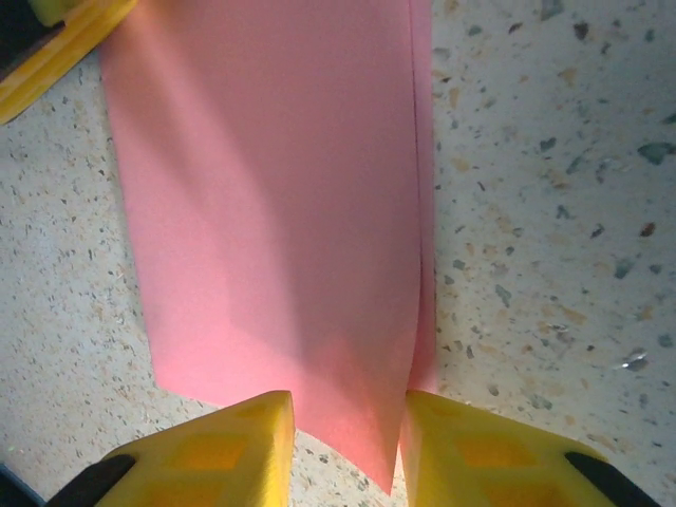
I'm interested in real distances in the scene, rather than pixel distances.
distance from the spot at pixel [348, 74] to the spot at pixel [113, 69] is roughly 8 cm
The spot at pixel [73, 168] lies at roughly 14 cm from the camera.
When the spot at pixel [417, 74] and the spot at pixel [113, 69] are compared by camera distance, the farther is the spot at pixel [113, 69].
